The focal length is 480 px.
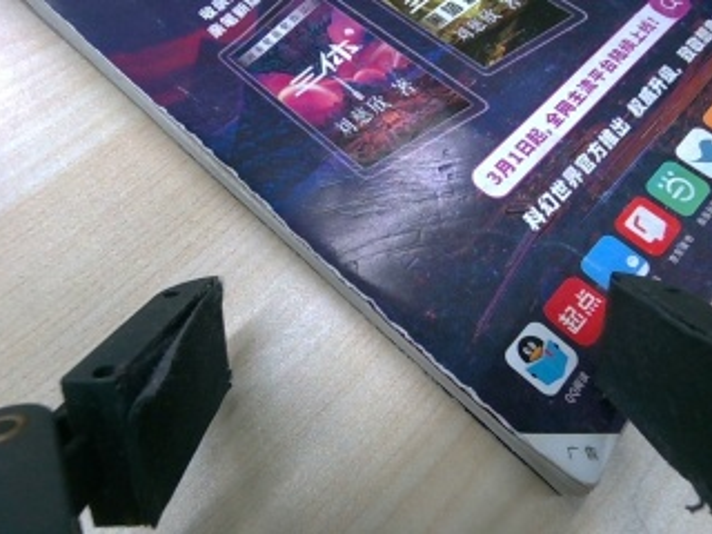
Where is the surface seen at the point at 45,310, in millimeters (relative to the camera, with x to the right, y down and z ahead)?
(-70, 10, 112)

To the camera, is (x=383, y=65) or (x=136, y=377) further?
(x=383, y=65)

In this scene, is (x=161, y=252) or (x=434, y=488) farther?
(x=161, y=252)

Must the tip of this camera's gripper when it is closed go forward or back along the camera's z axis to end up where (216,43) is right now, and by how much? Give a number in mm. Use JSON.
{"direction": "forward", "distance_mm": 23}

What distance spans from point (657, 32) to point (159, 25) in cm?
14.6

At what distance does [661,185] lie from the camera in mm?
118

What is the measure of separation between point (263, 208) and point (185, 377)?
0.172ft

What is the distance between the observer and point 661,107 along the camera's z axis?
0.128 meters

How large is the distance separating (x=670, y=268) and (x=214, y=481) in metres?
0.111

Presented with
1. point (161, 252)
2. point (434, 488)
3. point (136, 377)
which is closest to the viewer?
point (136, 377)

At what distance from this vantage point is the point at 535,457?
9.4 cm

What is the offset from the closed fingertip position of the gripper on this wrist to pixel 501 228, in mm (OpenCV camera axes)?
(21, -17, 0)

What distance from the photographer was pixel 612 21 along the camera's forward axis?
0.464ft

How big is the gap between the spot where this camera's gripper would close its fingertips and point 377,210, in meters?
0.023

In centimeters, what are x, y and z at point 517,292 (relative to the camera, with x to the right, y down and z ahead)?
(3.6, 0.6, 10.7)

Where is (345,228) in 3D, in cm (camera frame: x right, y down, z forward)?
(-0.2, -0.9, 11.3)

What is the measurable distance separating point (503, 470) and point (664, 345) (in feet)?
0.142

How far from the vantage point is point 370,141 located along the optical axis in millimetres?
123

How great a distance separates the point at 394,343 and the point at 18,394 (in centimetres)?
8.1

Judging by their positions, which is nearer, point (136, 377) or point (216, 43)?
point (136, 377)

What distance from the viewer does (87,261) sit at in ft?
0.382

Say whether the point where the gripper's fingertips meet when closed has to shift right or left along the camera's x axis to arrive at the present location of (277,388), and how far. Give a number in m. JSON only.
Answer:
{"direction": "left", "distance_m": 0.031}

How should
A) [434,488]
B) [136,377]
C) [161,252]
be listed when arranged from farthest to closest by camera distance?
[161,252]
[434,488]
[136,377]

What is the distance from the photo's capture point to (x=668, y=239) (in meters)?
0.112

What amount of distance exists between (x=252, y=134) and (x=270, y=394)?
0.064 meters

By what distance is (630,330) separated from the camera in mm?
79

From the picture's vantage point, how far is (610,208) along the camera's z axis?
0.116 m
